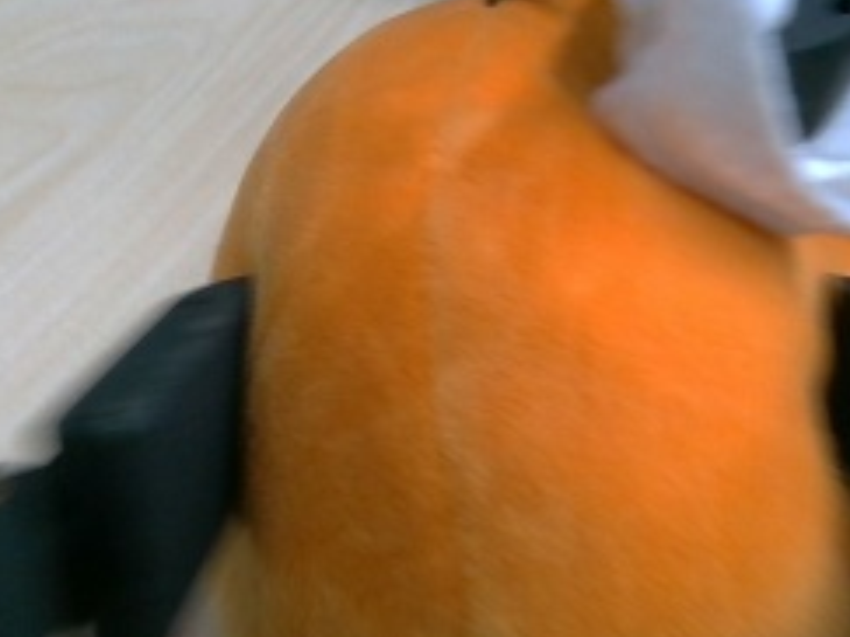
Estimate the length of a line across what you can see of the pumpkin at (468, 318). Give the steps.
True size: about 6.4 cm
Endpoints: (257, 318), (827, 318)
Size in pixels = 827 - 257 = 570 px
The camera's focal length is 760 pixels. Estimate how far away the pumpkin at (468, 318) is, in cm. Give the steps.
Depth = focal length * true size / size in pixels = 760 * 6.4 / 570 = 8.5 cm
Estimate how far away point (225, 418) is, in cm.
7.7
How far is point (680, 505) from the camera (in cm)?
7.9
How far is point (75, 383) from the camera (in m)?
0.153
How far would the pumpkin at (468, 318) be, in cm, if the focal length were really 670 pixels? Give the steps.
Depth = focal length * true size / size in pixels = 670 * 6.4 / 570 = 7.5 cm
